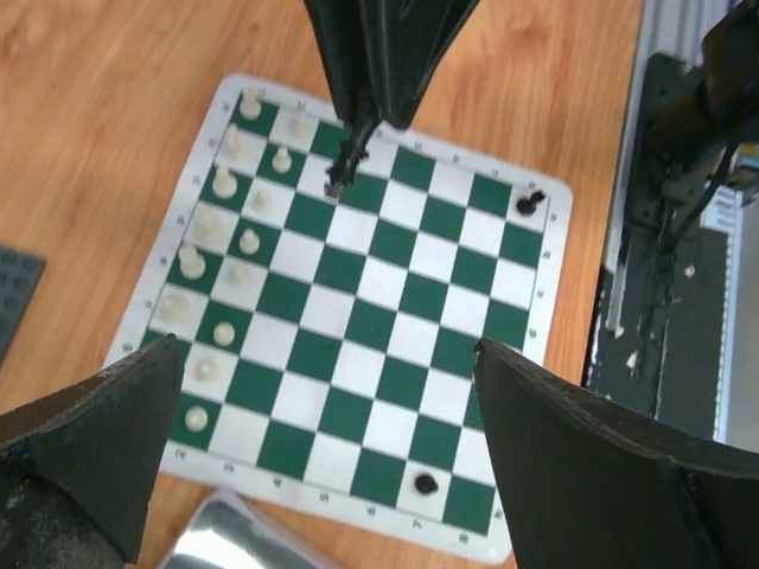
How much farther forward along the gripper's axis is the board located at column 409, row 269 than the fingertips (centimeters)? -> 20.6
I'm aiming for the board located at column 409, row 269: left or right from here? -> right
